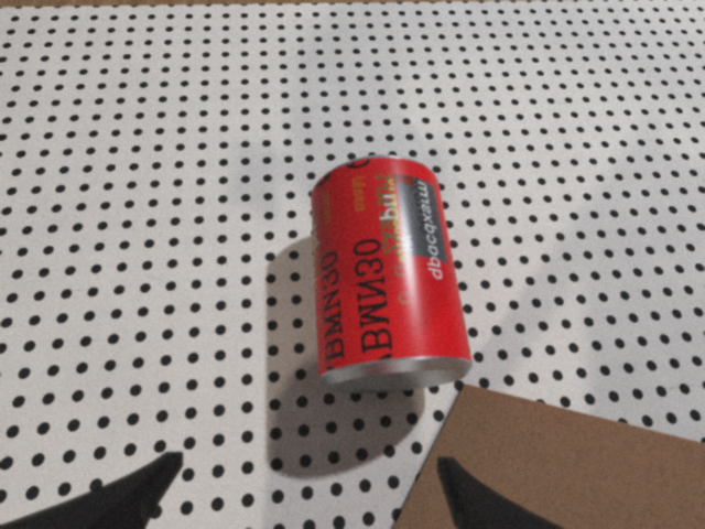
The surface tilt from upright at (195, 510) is 90 degrees.
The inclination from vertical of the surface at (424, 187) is 55 degrees.
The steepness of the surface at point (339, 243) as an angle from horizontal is 41 degrees.
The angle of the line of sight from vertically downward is 24 degrees.
